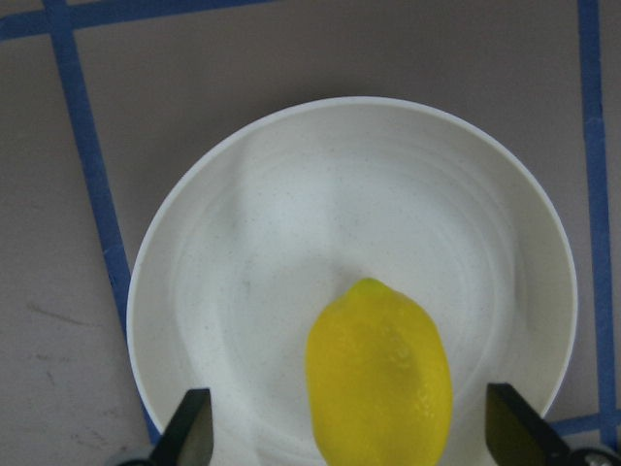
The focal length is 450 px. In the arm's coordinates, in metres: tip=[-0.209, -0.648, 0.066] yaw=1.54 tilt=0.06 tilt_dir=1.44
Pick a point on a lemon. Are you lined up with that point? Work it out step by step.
Lemon: at (378, 378)
Going straight down, the gripper lands at: (340, 377)
Error right in the image ≈ 0.014 m
Error up in the image ≈ 0.002 m
Image right, in the arm's axes = (cos(yaw), sin(yaw)) = (cos(1.54), sin(1.54)) = (0.031, 1.000)
Image up, in the arm's axes = (-sin(yaw), cos(yaw)) = (-1.000, 0.031)
Move = error right × image right + error up × image up = 0.014 × (0.031, 1.000) + 0.002 × (-1.000, 0.031) = (-0.002, 0.014) m
New position = tip + move = (-0.209, -0.648) + (-0.002, 0.014) = (-0.211, -0.634) m
Length of the move = √((-0.002)² + 0.014²) = 0.014 m
Lined up (within 0.02 m)? 0.014 < 0.02, so yes
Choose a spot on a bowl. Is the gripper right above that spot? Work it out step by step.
Bowl: at (331, 193)
Going straight down, the gripper lands at: (340, 377)
Error right in the image ≈ 0.003 m
Error up in the image ≈ 0.070 m
Image right, in the arm's axes = (cos(yaw), sin(yaw)) = (cos(1.54), sin(1.54)) = (0.031, 1.000)
Image up, in the arm's axes = (-sin(yaw), cos(yaw)) = (-1.000, 0.031)
Move = error right × image right + error up × image up = 0.003 × (0.031, 1.000) + 0.070 × (-1.000, 0.031) = (-0.070, 0.005) m
New position = tip + move = (-0.209, -0.648) + (-0.070, 0.005) = (-0.279, -0.643) m
Length of the move = √((-0.070)² + 0.005²) = 0.070 m
Lined up (within 0.02 m)? 0.070 ≥ 0.02, so no
